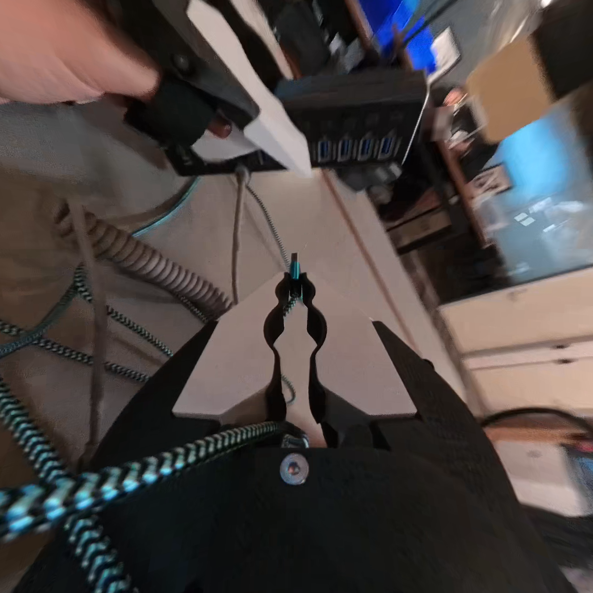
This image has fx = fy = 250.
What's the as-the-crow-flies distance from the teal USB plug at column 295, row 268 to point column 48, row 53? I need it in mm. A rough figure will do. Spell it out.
one hundred twenty-four millimetres

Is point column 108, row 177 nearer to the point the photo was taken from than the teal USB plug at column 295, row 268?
no

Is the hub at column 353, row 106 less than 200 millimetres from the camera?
yes

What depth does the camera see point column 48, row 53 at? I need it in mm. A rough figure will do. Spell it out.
ninety millimetres

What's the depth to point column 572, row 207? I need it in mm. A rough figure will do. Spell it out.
two thousand seven hundred forty-eight millimetres

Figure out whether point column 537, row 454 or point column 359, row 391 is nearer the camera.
point column 359, row 391

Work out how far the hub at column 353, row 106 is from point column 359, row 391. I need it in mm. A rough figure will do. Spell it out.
one hundred forty-nine millimetres

